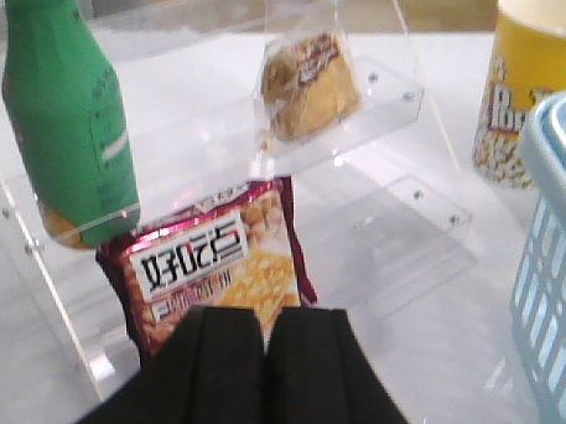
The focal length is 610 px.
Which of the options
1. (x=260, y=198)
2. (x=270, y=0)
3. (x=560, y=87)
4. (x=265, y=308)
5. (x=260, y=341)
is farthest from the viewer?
(x=560, y=87)

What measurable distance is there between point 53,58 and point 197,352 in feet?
0.890

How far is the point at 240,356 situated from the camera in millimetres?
98

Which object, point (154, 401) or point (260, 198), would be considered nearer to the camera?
point (154, 401)

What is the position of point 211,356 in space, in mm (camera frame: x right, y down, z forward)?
(-12, 23, 97)

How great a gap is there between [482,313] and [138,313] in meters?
0.283

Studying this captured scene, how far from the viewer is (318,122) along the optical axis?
48.5 centimetres

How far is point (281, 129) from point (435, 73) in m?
0.400

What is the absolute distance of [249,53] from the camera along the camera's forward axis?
2.775 ft

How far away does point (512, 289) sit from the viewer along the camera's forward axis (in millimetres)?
524

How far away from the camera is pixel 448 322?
49.6 centimetres

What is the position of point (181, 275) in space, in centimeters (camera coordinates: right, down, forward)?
(-6.6, 4.1, 39.0)

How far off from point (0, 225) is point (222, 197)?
0.893ft

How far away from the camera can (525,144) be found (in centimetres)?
37.7

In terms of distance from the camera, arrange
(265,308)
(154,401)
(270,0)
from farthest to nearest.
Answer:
(270,0), (265,308), (154,401)

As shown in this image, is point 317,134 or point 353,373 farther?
point 317,134

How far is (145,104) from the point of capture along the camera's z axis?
0.738m

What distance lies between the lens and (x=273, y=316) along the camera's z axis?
45.3 cm

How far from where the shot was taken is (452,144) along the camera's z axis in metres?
0.688

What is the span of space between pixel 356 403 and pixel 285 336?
2.0cm

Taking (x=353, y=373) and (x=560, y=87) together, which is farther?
(x=560, y=87)

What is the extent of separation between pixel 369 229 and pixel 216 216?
0.219 meters

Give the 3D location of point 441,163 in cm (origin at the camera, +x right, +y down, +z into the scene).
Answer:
(17.1, -5.3, 66.2)
